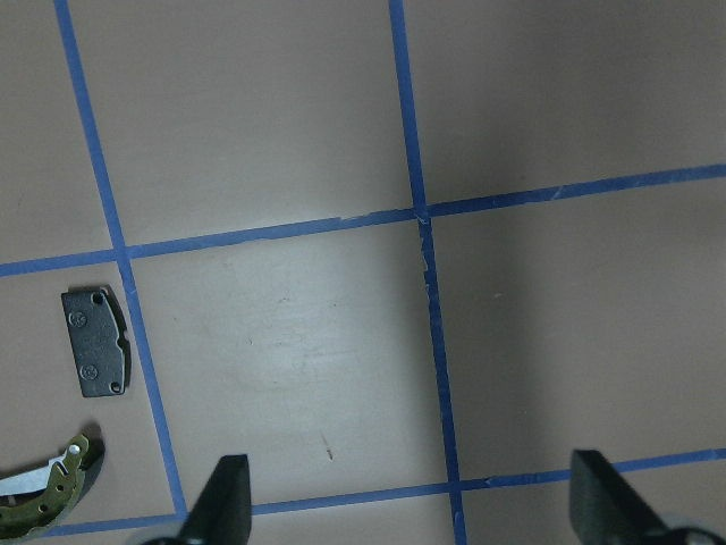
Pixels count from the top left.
Tell me the distance between the camera and the spot at 676,301. -> 419 mm.
What is the direct line distance between the spot at 166,413 and the spot at 663,411? -> 417 mm.
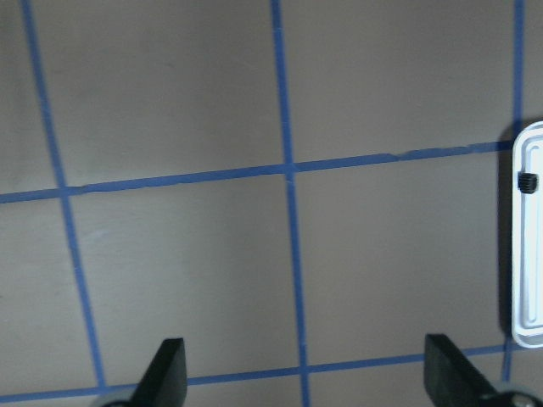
Tell me the distance between the camera and the spot at 103,97. -> 395 mm.
What is the direct line distance between the spot at 10,125 and the spot at 93,150? -> 86 mm.
